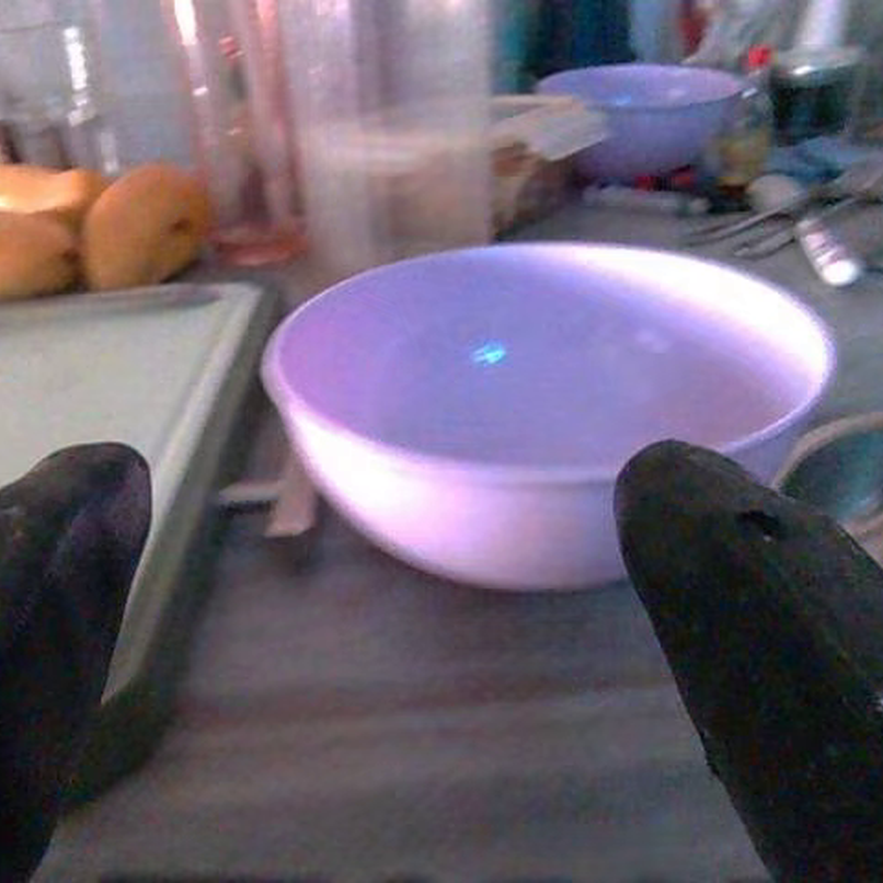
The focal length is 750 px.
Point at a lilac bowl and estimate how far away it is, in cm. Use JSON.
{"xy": [539, 405], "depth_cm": 24.1}
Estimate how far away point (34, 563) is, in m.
0.07
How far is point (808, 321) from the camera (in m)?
0.18
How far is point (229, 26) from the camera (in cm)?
39.8
